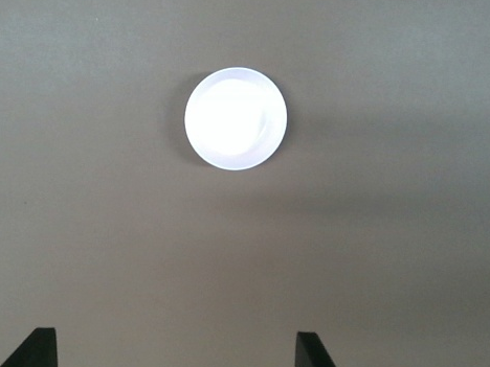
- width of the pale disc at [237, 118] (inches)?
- 5.0 in
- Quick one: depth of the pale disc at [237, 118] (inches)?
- 20.2 in
